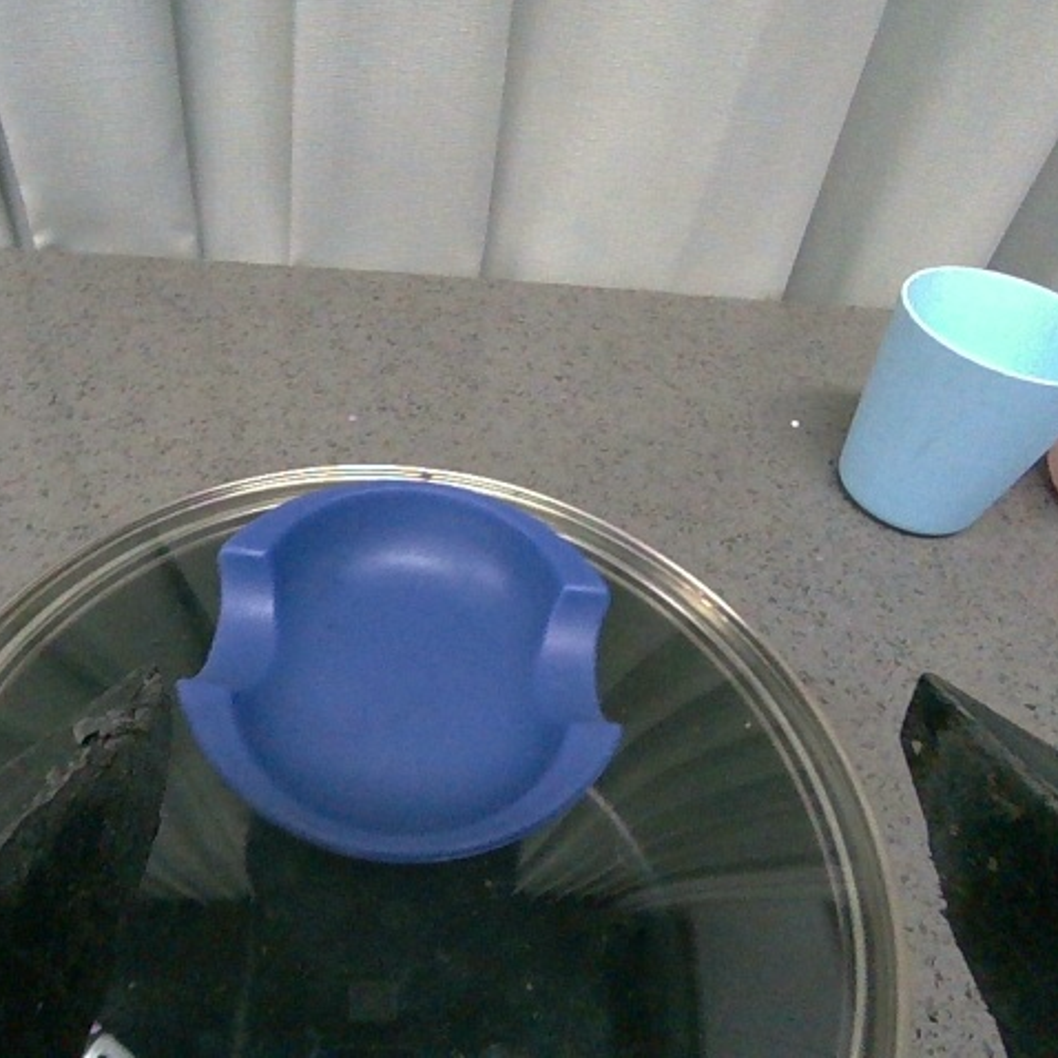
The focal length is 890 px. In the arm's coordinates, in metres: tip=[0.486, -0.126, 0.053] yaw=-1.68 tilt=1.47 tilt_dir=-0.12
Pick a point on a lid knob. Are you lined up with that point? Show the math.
Lid knob: pixel (397, 673)
Going straight down, the gripper lands at: (524, 769)
Gap right in the picture ≈ -0.017 m
Gap up in the picture ≈ 0.016 m
Picture right, in the arm's axes = (cos(yaw), sin(yaw)) = (cos(-1.68), sin(-1.68)) = (-0.109, -0.994)
Picture up, in the arm's axes = (-sin(yaw), cos(yaw)) = (0.994, -0.109)
Move = gap right × picture right + gap up × picture up = -0.017 × (-0.109, -0.994) + 0.016 × (0.994, -0.109) = (0.018, 0.015) m
New position = tip + move = (0.486, -0.126) + (0.018, 0.015) = (0.504, -0.111) m
Length of the move = √(0.018² + 0.015²) = 0.023 m
Lined up (within 0.02 m)? 0.023 ≥ 0.02, so no
